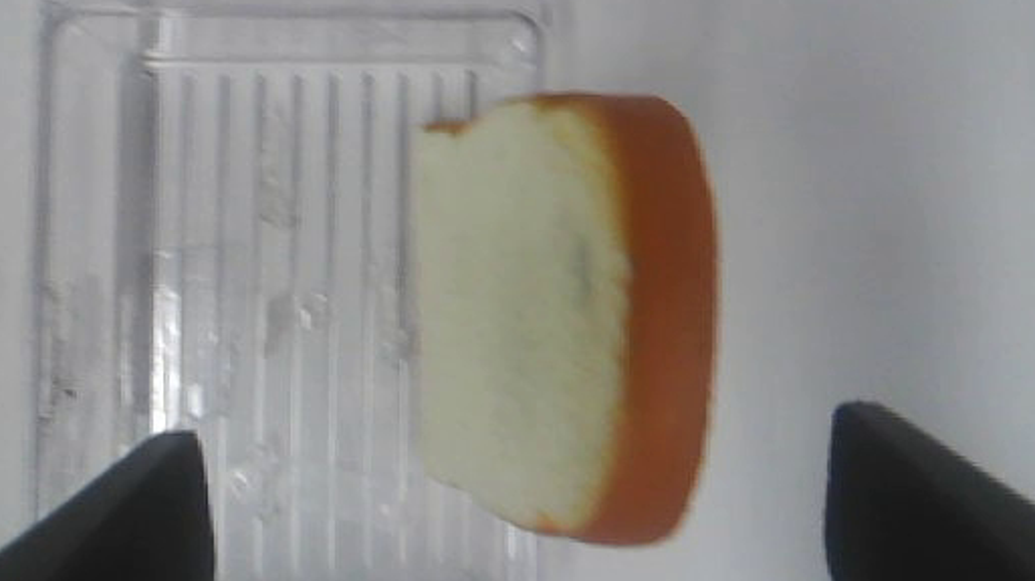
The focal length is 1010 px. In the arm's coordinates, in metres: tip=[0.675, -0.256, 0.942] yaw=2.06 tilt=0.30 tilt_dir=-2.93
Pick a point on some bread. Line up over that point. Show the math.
Bread: pixel (565, 212)
Where the gripper would land: (441, 292)
Gap right in the picture ~ 0.023 m
Gap up in the picture ~ 0.026 m
Picture right, in the arm's axes = (cos(yaw), sin(yaw)) = (cos(2.06), sin(2.06)) = (-0.470, 0.883)
Picture up, in the arm's axes = (-sin(yaw), cos(yaw)) = (-0.883, -0.470)
Move = gap right * picture right + gap up * picture up = 0.023 * (-0.470, 0.883) + 0.026 * (-0.883, -0.470) = (-0.034, 0.008) m
New position = tip + move = (0.675, -0.256) + (-0.034, 0.008) = (0.641, -0.248) m
Distance to move = sqrt((-0.034)**2 + 0.008**2) = 0.035 m
Lined up to begin with (within 0.02 m)? 0.035 >= 0.02, so no
